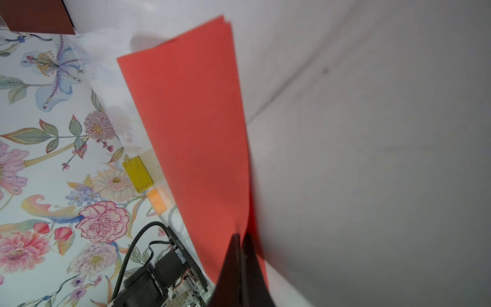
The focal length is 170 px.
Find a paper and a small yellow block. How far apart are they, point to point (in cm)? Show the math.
Paper: pixel (181, 77), depth ≈ 7.0 cm
Small yellow block: pixel (133, 166), depth ≈ 31.8 cm
Offset across the image ≈ 18.3 cm
Depth offset = 31.8 - 7.0 = 24.8 cm
Total distance = sqrt(offset across the image^2 + depth offset^2) = sqrt(18.3^2 + 24.8^2) = 30.8 cm
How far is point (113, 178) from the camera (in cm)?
59.1
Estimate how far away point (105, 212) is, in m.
0.59
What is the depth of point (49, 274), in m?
0.52
